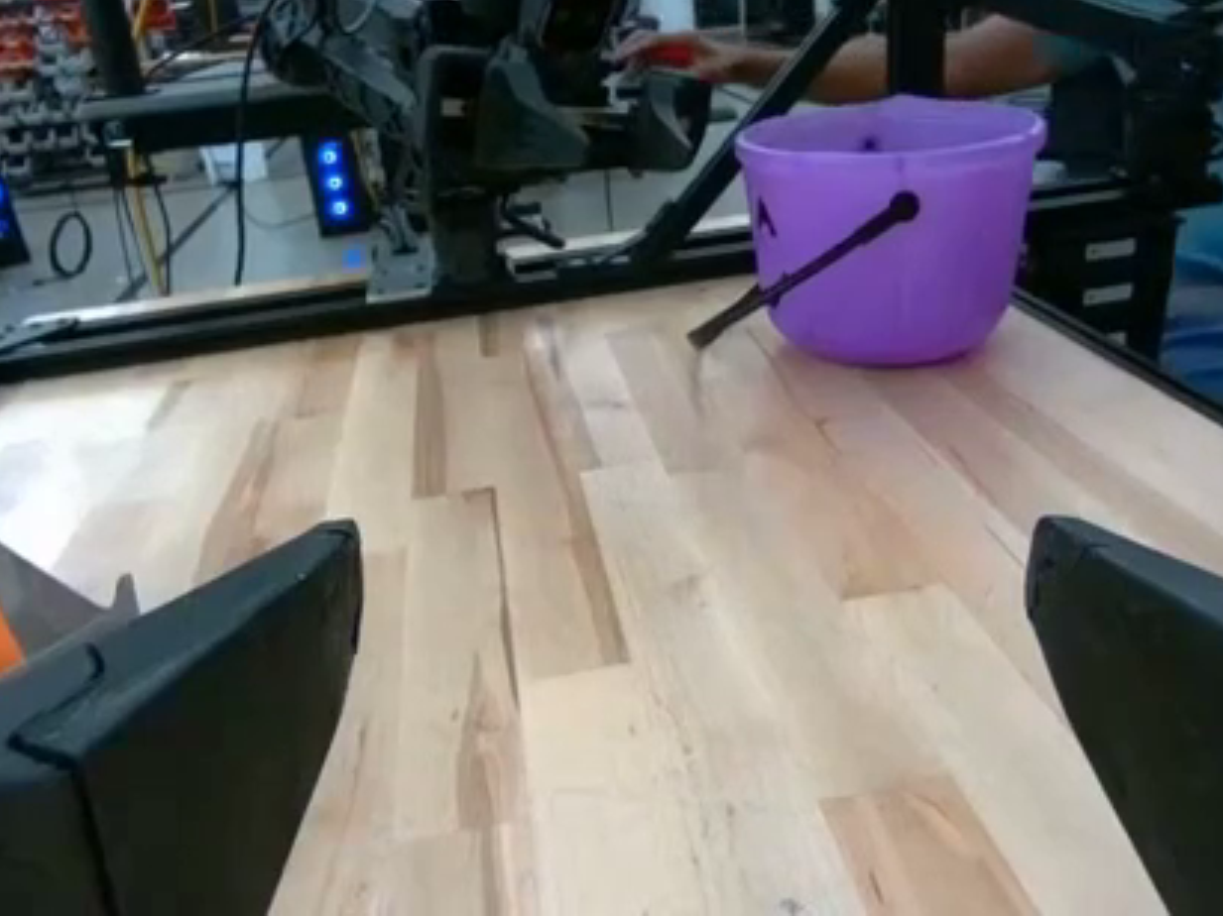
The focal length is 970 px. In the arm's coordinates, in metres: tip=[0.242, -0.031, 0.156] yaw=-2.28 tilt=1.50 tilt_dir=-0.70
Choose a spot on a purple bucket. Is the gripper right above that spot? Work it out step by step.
Purple bucket: pixel (888, 215)
Where the gripper would land: below the image
Error right in the image ≈ 0.129 m
Error up in the image ≈ 0.418 m
Image right, in the arm's axes = (cos(yaw), sin(yaw)) = (cos(-2.28), sin(-2.28)) = (-0.651, -0.759)
Image up, in the arm's axes = (-sin(yaw), cos(yaw)) = (0.759, -0.651)
Move = error right * image right + error up * image up = 0.129 * (-0.651, -0.759) + 0.418 * (0.759, -0.651) = (0.233, -0.370) m
Goal = tip + move = (0.242, -0.031) + (0.233, -0.370) = (0.475, -0.401) m
Length of the move = sqrt(0.233^2 + (-0.370)^2) = 0.437 m
Lined up (within 0.02 m)? 0.437 >= 0.02, so no
